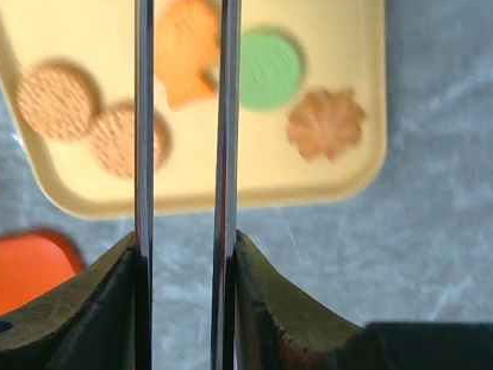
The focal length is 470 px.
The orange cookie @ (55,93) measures 5 centimetres across.
